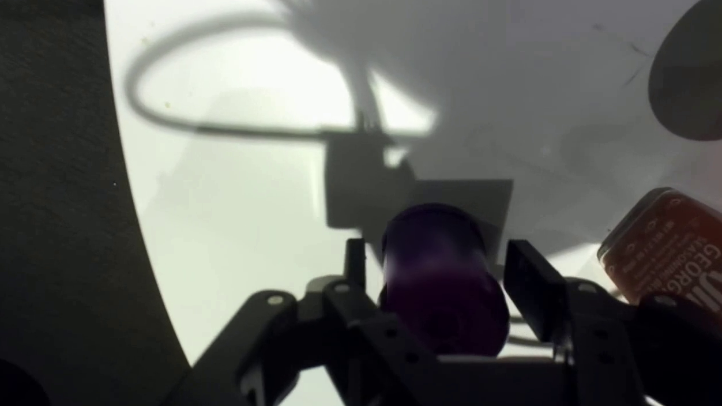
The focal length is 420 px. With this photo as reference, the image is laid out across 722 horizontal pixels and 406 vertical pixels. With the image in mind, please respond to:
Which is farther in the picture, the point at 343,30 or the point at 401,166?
the point at 401,166

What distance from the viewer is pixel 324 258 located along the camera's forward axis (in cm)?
20.0

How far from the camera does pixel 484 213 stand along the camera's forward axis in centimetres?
18.3

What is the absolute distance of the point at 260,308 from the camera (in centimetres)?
11.1

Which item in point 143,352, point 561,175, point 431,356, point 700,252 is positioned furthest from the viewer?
point 143,352

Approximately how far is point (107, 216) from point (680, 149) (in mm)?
1182

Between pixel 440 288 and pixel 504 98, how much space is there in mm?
77

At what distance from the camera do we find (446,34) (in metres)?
0.154

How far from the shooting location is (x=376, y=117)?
0.556 feet

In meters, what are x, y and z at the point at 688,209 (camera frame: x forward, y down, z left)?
(0.160, 0.003, -0.124)

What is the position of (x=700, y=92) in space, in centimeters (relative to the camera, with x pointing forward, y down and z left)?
(15.6, -4.1, -12.5)

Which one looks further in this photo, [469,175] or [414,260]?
[469,175]

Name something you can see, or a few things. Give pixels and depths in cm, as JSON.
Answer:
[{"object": "purple tub", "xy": [443, 284], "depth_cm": 14.1}]

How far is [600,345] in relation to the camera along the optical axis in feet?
0.301

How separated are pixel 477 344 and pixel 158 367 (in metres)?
1.402

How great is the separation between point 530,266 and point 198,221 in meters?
0.144

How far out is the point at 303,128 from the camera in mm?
174

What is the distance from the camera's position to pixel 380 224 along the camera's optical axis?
7.47 inches
